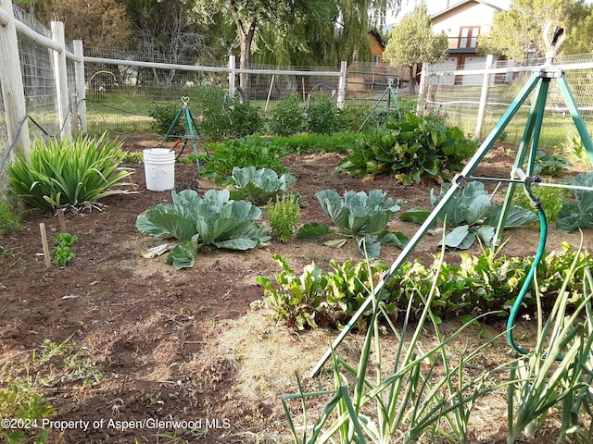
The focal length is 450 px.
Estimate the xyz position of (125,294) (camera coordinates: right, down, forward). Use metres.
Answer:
(-1.04, 0.44, 2.71)

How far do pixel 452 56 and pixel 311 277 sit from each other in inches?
1555

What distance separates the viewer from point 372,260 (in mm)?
3279

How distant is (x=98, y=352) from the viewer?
2102mm

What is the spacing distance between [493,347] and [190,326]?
5.20 ft

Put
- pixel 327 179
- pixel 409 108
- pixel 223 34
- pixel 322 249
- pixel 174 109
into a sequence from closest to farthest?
pixel 322 249 → pixel 327 179 → pixel 174 109 → pixel 409 108 → pixel 223 34

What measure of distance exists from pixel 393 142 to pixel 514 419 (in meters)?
4.25

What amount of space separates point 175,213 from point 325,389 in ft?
6.42

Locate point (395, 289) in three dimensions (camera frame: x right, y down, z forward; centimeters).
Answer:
(52, 36, 236)

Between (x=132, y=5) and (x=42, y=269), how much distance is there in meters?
20.4

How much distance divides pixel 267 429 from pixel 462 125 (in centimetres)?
1021

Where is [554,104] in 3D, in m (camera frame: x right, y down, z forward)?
(5.44, -2.47, 9.44)

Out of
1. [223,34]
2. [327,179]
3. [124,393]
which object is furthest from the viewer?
[223,34]

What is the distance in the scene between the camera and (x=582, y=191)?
4027mm

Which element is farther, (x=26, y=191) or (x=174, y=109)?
(x=174, y=109)

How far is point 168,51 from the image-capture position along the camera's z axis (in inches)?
837

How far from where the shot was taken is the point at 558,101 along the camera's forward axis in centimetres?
902

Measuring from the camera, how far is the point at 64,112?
21.0 ft

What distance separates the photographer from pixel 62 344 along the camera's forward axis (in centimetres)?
211

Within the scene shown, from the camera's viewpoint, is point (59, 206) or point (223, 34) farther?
point (223, 34)

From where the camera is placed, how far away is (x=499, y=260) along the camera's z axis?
2.62 m

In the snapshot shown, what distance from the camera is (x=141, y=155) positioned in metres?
6.84
